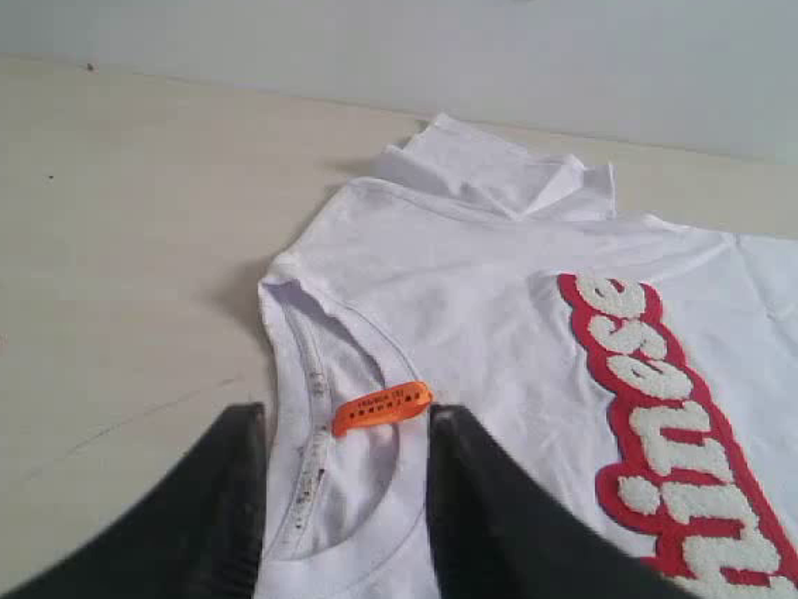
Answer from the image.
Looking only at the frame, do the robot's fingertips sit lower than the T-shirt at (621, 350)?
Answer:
yes
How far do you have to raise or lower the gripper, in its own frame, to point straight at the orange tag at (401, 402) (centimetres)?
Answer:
10.7 cm down
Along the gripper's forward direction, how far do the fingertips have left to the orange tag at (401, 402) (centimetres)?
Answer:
about 19.2 cm
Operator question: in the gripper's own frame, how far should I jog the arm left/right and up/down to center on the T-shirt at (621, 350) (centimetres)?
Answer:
16.3 cm to the right, 11.9 cm down
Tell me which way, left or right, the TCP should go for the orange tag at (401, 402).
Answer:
right
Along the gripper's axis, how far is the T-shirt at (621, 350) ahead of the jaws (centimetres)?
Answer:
about 27.1 cm
